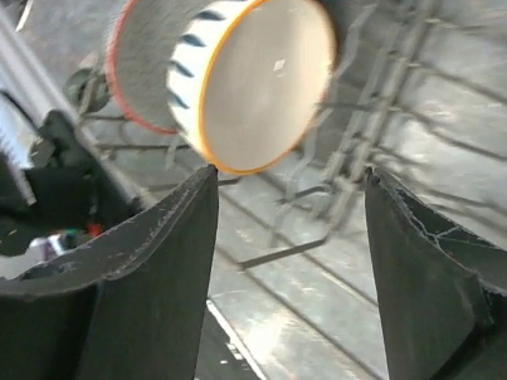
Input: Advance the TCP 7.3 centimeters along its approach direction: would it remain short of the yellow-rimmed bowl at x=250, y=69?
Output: yes
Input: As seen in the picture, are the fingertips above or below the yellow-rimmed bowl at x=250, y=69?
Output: below
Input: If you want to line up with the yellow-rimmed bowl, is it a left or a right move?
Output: left
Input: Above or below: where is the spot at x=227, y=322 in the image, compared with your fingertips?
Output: below
